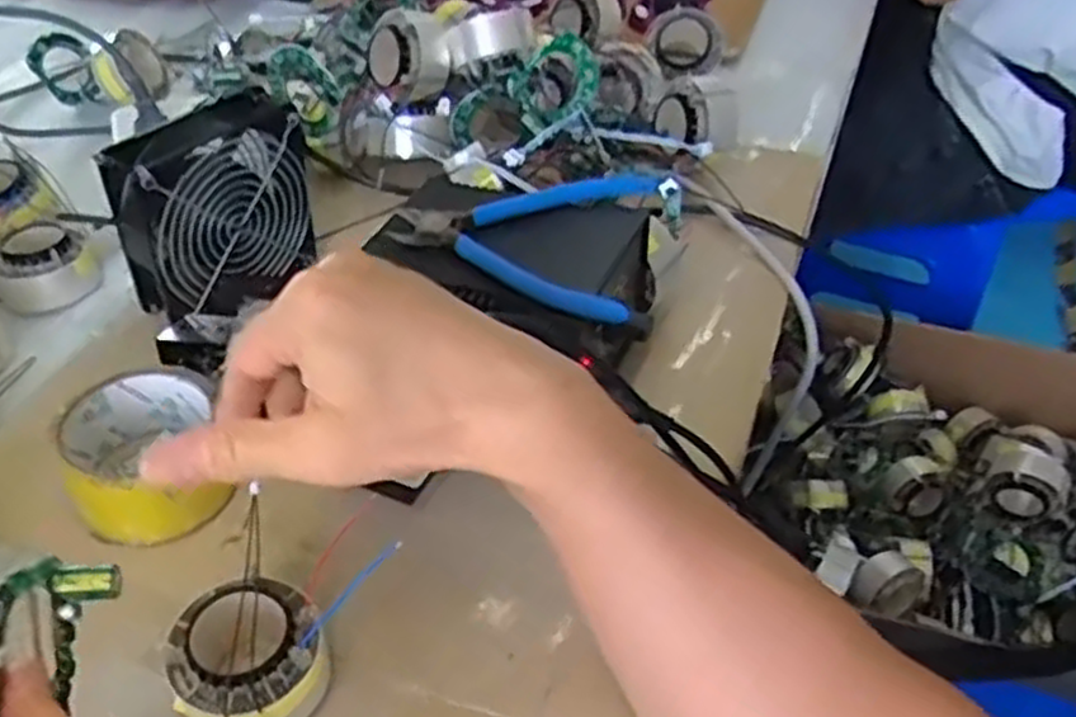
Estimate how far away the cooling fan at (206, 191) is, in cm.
57.2
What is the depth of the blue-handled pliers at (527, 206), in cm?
48.5
